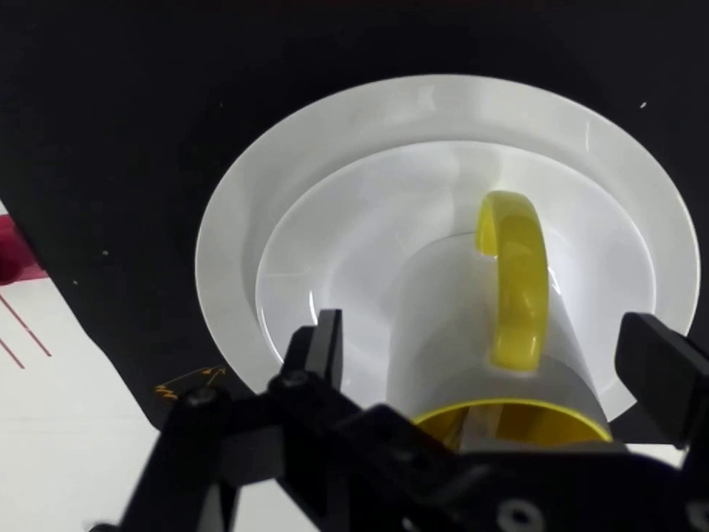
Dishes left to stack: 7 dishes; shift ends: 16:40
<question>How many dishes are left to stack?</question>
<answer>7 dishes</answer>
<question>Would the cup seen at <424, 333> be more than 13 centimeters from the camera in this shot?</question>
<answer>Yes</answer>
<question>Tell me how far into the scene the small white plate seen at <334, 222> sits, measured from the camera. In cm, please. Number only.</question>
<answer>22.9</answer>
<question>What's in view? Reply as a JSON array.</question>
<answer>["white dishware", "white and yellow mug", "black gripper", "black surface", "red object"]</answer>
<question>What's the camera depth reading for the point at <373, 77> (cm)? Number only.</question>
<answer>21.0</answer>
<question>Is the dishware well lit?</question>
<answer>Yes, it is brightly lit and stands out against the dark surface.</answer>
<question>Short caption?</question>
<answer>Mug lying on white dishware</answer>
